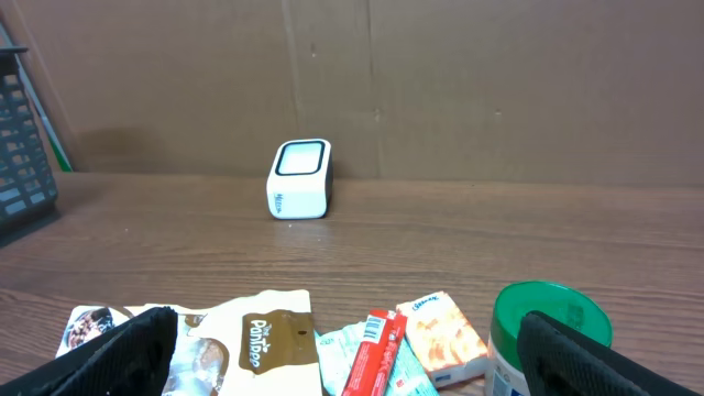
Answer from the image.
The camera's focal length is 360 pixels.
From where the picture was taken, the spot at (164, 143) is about 79.0cm away.
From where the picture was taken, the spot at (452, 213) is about 51.3cm away.
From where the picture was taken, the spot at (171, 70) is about 70.1cm away.
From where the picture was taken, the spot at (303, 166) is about 54.8cm away.
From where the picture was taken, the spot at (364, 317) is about 34.7cm away.
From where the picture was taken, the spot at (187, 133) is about 75.5cm away.
